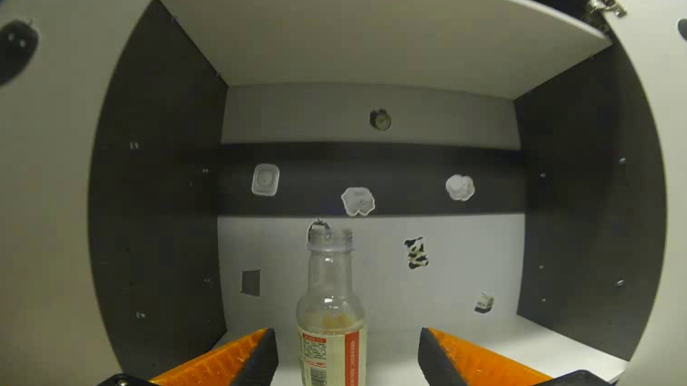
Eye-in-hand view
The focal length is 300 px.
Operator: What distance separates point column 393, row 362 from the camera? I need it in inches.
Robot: 11.9 inches.
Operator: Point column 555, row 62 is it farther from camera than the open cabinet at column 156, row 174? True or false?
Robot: True.
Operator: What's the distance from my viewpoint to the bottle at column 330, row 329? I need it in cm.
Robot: 19.8 centimetres.
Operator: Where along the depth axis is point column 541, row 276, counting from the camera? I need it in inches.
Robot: 13.8 inches.
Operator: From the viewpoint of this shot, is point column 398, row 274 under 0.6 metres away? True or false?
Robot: True.
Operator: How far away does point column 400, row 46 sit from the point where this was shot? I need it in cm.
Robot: 31.1 centimetres.
